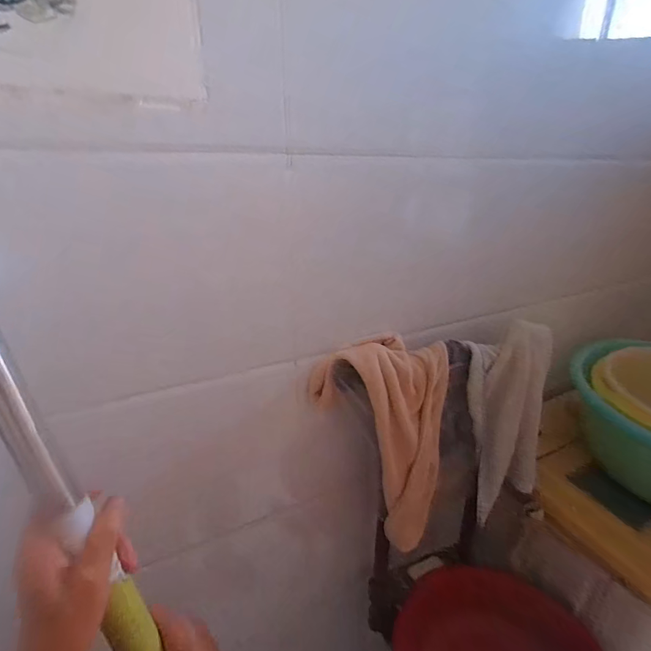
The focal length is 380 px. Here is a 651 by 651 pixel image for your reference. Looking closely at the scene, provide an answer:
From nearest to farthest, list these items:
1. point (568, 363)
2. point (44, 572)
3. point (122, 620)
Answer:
point (44, 572), point (122, 620), point (568, 363)

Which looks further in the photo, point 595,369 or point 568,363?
point 568,363

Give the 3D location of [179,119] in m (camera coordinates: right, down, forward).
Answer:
(-0.162, -0.230, 0.426)

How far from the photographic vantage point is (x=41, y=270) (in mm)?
415

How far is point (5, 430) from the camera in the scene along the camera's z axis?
0.248 metres

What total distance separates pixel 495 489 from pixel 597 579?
0.236 meters

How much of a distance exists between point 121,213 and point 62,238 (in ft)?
0.221

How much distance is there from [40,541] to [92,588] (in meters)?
0.046

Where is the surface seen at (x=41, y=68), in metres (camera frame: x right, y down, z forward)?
(-0.269, -0.244, 0.363)

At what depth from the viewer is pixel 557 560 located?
0.779m

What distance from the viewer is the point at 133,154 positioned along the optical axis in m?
0.422

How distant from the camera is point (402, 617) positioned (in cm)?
81.8

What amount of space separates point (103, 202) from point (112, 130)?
7.6 cm

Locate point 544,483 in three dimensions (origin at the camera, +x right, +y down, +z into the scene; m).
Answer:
(0.451, 0.324, 0.789)

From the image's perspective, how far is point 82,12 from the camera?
1.188 feet

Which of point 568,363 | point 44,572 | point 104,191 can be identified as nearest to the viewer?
point 44,572

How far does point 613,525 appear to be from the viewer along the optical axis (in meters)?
0.694

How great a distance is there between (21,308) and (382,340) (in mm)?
489

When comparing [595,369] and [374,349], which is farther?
[595,369]

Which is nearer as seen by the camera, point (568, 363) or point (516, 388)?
point (516, 388)

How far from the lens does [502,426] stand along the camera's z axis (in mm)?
755

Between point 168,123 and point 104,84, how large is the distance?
65 mm

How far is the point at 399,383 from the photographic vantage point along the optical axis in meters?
0.609
